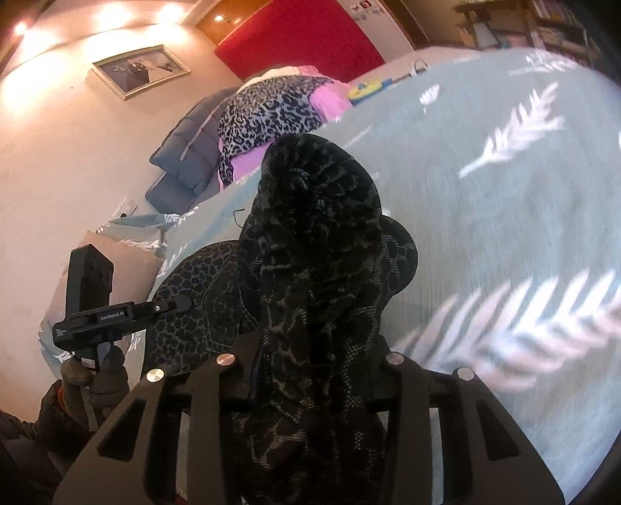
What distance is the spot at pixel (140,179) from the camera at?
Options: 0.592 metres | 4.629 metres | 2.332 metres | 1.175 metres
1.175 metres
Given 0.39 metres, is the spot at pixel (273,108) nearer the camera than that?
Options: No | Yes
No
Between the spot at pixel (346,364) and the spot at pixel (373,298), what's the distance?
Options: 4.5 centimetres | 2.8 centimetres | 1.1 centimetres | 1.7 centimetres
2.8 centimetres
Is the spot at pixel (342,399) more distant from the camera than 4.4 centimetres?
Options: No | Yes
Yes
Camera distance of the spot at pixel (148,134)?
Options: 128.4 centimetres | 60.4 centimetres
128.4 centimetres
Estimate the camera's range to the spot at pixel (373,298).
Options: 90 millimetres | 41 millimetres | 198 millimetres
90 millimetres
